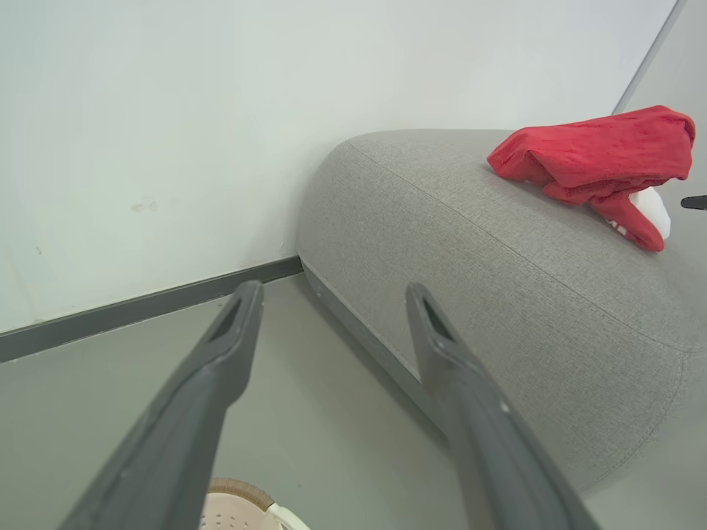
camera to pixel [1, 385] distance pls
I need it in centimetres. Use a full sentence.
The camera is separated from pixel [1, 385] by 39.7 cm.
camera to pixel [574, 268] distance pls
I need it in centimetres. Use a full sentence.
The camera is separated from pixel [574, 268] by 36.6 cm.
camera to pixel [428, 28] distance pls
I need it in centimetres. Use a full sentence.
The camera is separated from pixel [428, 28] by 59.0 cm.
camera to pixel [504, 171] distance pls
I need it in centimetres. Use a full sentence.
The camera is separated from pixel [504, 171] by 46.0 cm.
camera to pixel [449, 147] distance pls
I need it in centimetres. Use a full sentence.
The camera is separated from pixel [449, 147] by 53.4 cm.
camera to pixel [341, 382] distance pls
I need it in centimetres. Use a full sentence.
The camera is separated from pixel [341, 382] by 56.0 cm.
